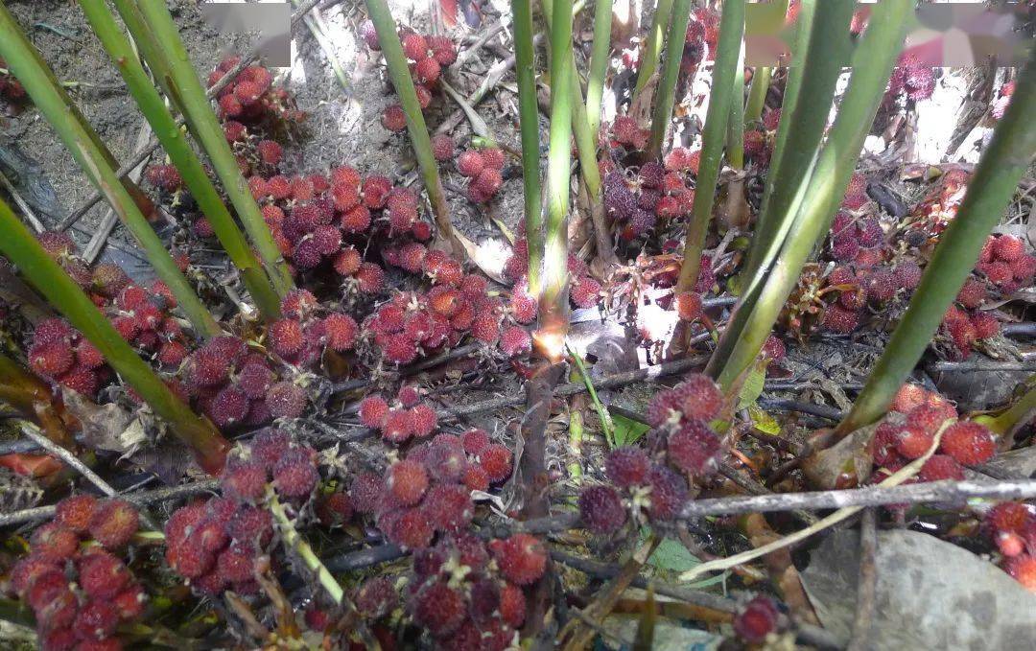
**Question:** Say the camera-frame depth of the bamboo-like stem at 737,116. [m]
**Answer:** 0.41 meters

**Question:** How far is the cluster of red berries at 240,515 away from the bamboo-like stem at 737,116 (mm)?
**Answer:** 320 millimeters

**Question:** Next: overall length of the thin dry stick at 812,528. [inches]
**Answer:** 5 inches

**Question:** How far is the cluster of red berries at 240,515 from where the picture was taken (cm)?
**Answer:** 28 centimeters

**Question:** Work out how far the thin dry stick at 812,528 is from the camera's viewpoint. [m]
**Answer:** 0.27 meters

